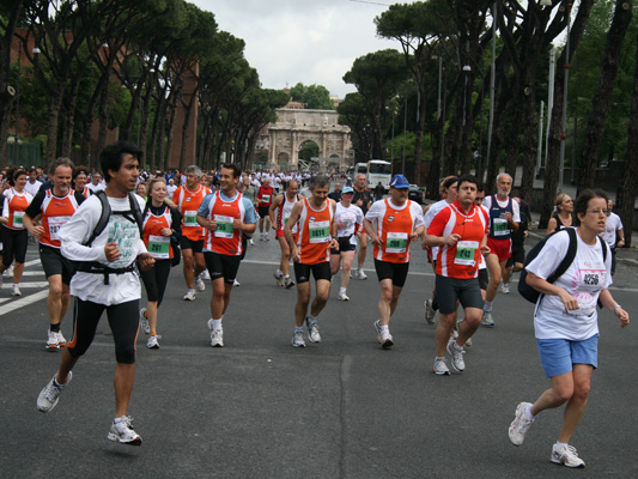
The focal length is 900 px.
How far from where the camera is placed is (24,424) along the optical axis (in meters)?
5.56

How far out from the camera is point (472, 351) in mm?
8753

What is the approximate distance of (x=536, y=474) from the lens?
16.2 ft

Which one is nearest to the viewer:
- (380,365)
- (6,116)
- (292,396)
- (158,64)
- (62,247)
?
(62,247)

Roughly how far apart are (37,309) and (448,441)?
6.38m

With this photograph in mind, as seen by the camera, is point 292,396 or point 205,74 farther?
point 205,74

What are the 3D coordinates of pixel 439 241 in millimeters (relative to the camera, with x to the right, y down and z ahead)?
(1025, 15, 7622)

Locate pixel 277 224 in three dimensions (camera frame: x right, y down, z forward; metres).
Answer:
(-0.65, -0.23, 13.99)

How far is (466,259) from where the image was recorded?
769 centimetres

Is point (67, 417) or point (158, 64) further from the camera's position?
point (158, 64)

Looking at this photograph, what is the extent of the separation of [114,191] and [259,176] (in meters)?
53.1

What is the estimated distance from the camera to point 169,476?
4663 mm

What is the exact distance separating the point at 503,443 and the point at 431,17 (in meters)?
48.2

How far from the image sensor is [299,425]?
5727 mm

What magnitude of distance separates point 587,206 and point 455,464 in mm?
1670

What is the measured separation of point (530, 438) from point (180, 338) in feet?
13.7

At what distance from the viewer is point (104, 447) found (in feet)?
16.9

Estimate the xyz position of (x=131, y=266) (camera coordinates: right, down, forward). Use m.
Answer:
(-1.11, 0.16, 5.29)

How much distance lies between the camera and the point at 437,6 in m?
42.4

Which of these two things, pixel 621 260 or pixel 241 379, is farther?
pixel 621 260

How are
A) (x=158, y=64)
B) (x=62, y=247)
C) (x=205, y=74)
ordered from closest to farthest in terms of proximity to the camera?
(x=62, y=247) → (x=158, y=64) → (x=205, y=74)

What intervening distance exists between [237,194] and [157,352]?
1.80 metres

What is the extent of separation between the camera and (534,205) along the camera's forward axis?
43.4 meters
